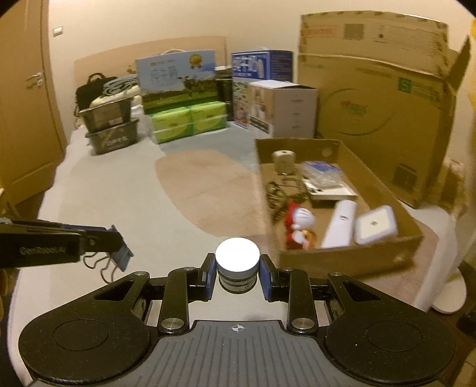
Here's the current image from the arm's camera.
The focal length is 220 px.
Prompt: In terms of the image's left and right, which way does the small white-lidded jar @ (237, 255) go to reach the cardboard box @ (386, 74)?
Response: right

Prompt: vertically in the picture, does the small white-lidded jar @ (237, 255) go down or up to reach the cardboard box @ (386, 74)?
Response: up

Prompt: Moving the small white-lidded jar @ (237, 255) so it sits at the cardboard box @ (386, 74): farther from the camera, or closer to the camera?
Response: farther

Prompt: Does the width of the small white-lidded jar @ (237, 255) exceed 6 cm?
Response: No.

